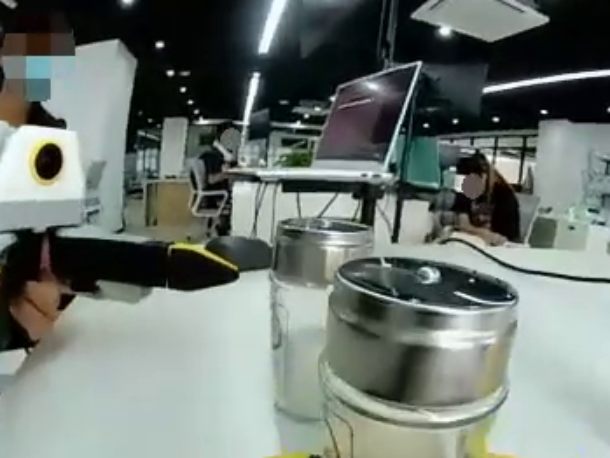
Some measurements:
| range to the surface at (x=263, y=60) | 5.4m |
| farther from lens, the surface at (x=420, y=278) or the surface at (x=147, y=39) | the surface at (x=147, y=39) |
| depth reading for the surface at (x=516, y=270) | 0.5m |
| the surface at (x=458, y=90) observed depth | 1.7m |
| camera range to the surface at (x=287, y=32) | 4.4m |
| distance camera to the surface at (x=546, y=322) | 0.3m |
